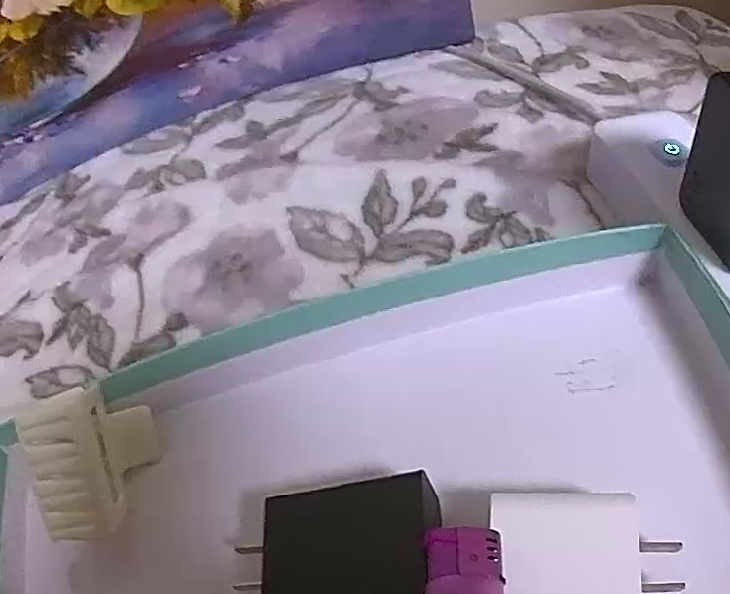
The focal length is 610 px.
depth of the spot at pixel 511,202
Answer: 10.7 inches.
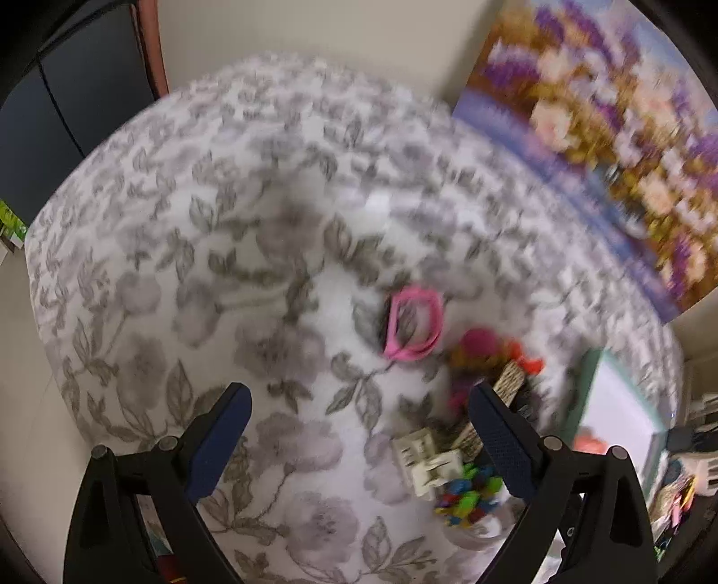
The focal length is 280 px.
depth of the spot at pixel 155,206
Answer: 9.5 inches.
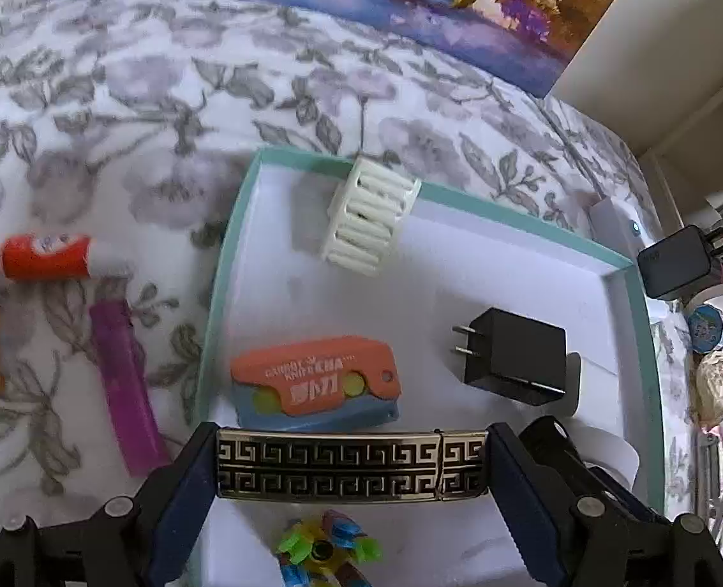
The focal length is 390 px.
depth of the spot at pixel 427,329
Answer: 8.2 inches.
